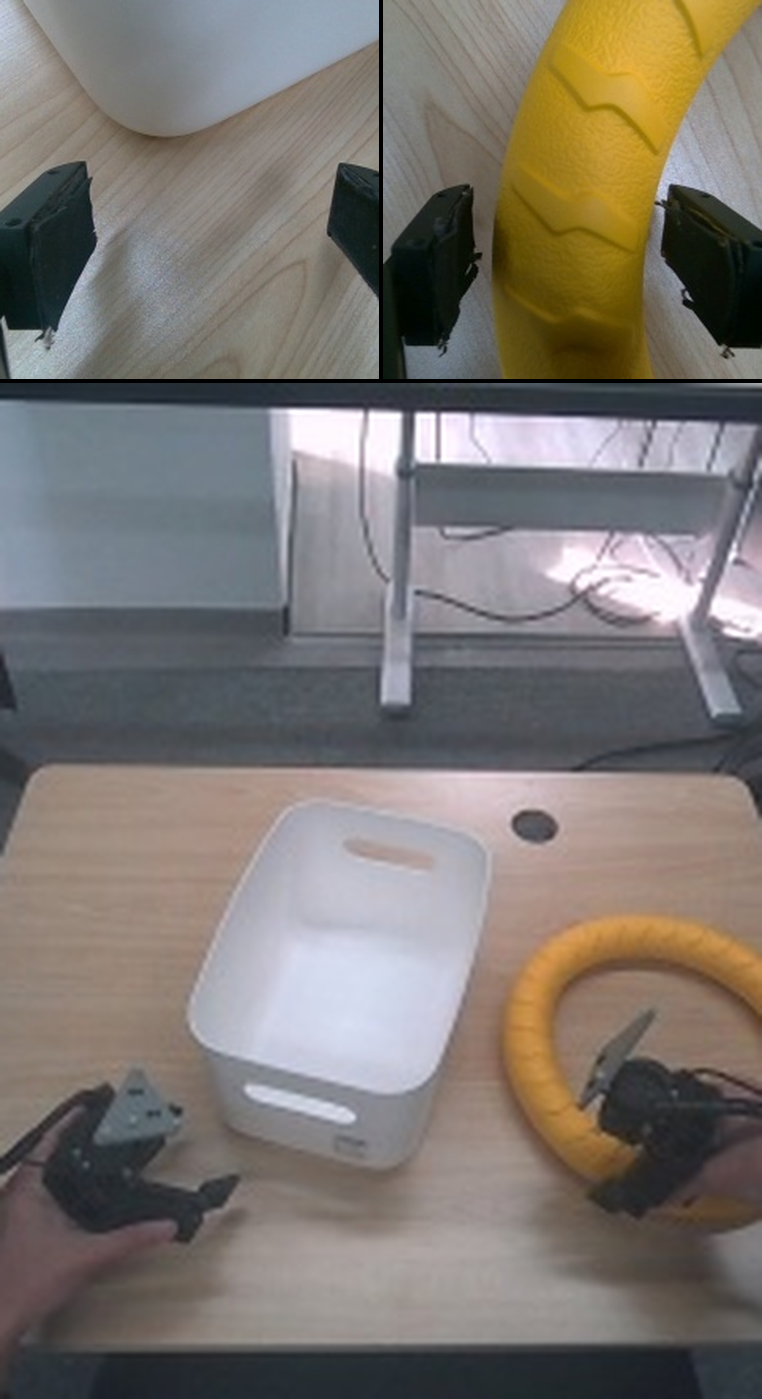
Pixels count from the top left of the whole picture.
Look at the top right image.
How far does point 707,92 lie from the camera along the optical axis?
4.69 inches

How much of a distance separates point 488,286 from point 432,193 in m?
0.038

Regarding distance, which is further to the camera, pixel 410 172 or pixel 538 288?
pixel 410 172

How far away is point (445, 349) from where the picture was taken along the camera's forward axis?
0.382 feet

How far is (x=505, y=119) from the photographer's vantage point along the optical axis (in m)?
0.114

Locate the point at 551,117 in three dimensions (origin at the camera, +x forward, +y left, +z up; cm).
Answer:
(7.0, 0.5, 1.5)

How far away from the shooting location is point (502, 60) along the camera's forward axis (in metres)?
0.112

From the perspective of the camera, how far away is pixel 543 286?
0.064 meters

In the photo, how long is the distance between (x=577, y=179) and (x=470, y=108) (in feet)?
0.196

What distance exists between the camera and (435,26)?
11.0 centimetres

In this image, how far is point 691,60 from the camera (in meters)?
0.076

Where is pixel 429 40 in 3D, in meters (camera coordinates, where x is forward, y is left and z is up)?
(0.110, 0.048, 0.050)

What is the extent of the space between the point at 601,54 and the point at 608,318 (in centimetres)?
5.4

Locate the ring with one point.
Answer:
(584,158)

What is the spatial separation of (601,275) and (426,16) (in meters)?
0.100

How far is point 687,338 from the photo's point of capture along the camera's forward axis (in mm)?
125

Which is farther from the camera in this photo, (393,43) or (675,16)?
(393,43)

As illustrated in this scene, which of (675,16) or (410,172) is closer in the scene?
(675,16)
